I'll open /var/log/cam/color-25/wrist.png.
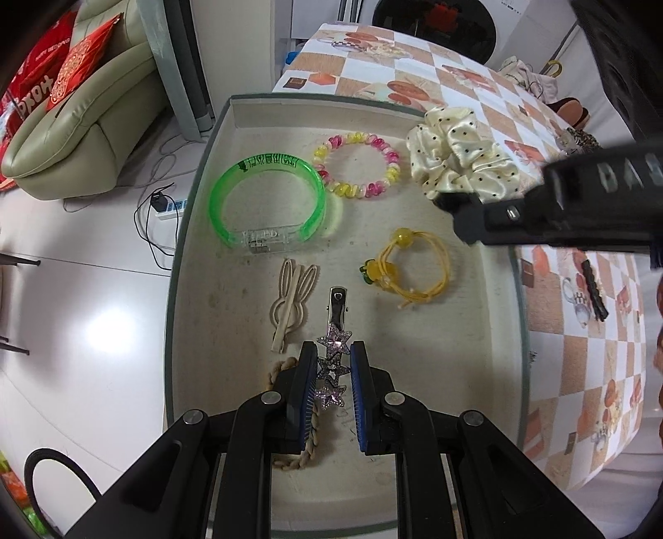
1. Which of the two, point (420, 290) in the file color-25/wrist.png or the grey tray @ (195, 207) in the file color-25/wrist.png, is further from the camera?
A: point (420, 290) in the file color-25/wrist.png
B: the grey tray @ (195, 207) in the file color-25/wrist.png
A
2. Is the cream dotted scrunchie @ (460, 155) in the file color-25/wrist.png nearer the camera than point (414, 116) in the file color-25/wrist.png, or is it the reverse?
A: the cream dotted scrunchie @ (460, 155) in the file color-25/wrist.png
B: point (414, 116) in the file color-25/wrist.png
A
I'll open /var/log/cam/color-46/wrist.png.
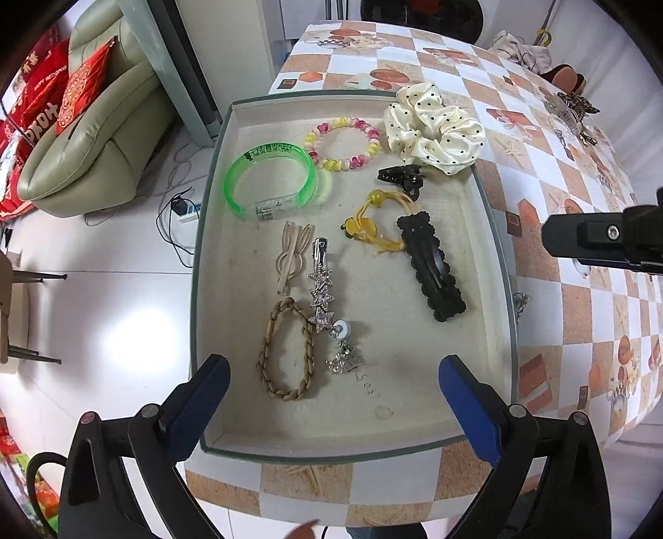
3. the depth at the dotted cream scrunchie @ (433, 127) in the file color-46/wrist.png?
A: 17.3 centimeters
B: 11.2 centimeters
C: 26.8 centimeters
A
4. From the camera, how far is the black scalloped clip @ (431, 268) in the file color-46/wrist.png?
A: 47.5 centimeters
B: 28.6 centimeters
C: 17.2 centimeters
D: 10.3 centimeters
C
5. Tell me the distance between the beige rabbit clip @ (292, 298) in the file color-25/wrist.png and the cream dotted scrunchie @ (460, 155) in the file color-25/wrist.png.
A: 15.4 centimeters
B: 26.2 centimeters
A
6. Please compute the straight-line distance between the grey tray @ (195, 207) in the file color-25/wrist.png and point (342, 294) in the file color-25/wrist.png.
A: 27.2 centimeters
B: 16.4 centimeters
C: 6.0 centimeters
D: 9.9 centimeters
D
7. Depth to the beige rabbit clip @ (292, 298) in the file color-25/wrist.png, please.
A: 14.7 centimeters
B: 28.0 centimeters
A
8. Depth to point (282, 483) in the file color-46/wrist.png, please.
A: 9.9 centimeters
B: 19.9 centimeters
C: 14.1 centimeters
C
